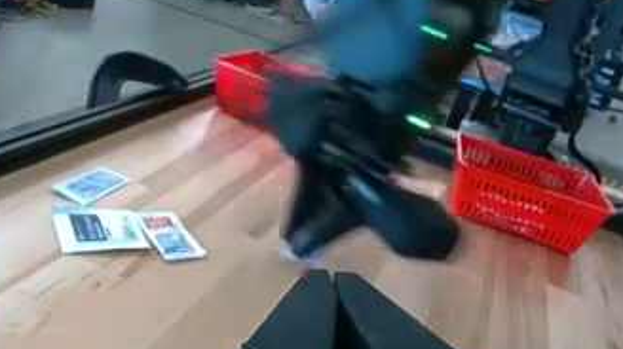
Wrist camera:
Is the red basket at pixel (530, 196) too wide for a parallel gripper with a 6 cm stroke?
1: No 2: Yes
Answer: 2
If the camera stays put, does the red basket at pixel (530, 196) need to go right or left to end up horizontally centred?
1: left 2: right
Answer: 1
